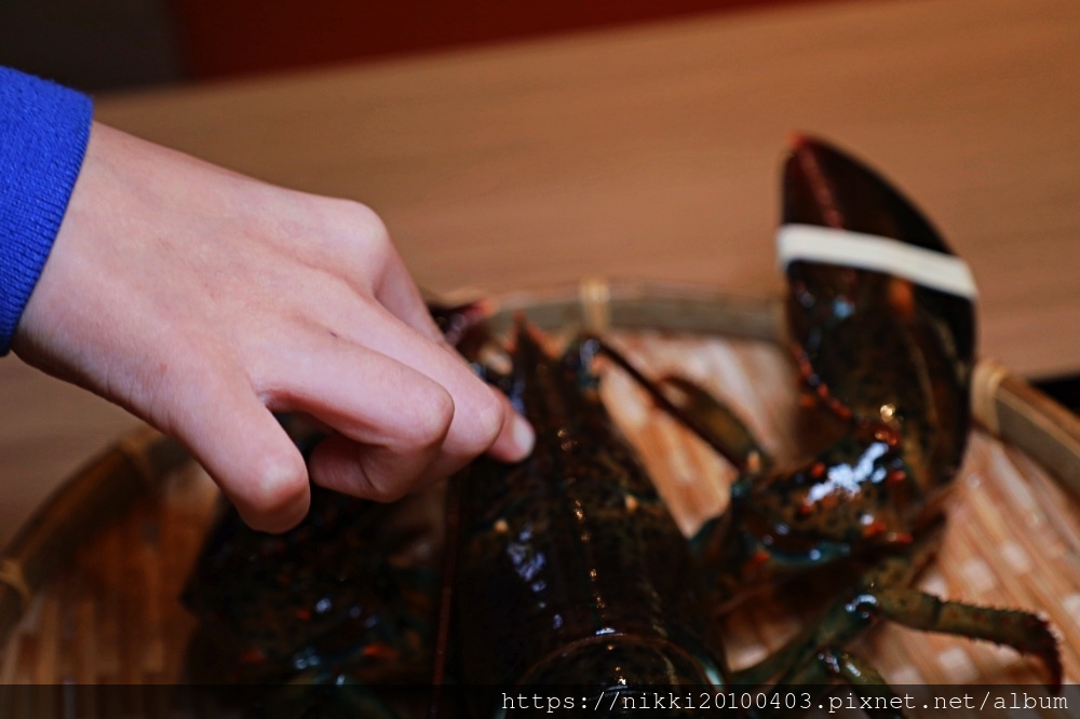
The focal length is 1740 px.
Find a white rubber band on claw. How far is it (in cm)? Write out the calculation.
Location: (874, 257)
Opposite edges: (777, 235), (973, 279)
Size in pixels = √((973 - 777)² + (279 - 235)²) = 201 px
Actual size ≈ 5.8 cm
Depth = focal length × actual size / size in pixels = 1740 × 5.8 / 201 = 50.2 cm
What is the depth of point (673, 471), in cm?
52.0
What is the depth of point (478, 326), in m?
0.520
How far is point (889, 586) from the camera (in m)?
0.433
